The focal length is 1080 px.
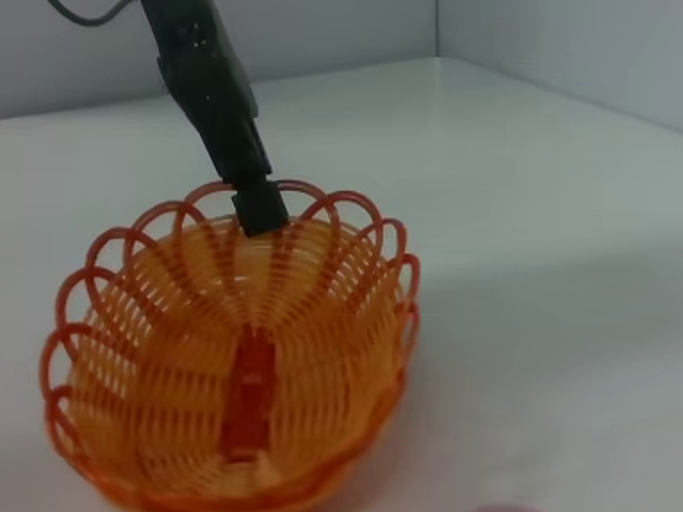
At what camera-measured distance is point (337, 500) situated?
361 millimetres

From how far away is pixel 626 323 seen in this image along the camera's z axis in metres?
0.465

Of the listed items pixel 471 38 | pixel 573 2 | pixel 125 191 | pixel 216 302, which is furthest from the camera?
pixel 471 38

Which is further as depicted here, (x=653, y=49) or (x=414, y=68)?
(x=414, y=68)

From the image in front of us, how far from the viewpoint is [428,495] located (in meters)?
0.360

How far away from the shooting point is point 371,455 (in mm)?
382

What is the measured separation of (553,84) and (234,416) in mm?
522

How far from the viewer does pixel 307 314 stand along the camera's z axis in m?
0.434

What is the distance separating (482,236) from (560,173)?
11.1 cm

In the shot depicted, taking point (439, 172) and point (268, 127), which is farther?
point (268, 127)

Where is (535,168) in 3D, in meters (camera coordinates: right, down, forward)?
(0.121, -0.054, 0.664)

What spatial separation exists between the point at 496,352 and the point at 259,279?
0.103 metres

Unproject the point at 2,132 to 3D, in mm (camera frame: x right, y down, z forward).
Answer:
(-250, -91, 806)

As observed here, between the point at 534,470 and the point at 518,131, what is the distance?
1.338ft

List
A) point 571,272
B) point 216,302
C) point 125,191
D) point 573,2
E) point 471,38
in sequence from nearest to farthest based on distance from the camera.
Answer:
point 216,302 → point 571,272 → point 125,191 → point 573,2 → point 471,38

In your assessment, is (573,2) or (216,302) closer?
(216,302)

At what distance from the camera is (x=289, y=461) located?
0.364 m

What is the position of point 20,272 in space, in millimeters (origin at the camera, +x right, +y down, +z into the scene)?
(-163, 8, 557)

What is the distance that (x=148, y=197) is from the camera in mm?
653

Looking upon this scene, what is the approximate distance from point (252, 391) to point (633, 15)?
0.452m

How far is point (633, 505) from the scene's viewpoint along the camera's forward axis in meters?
0.348

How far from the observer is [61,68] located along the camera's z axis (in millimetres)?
860

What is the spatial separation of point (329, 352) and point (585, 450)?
10.4 centimetres
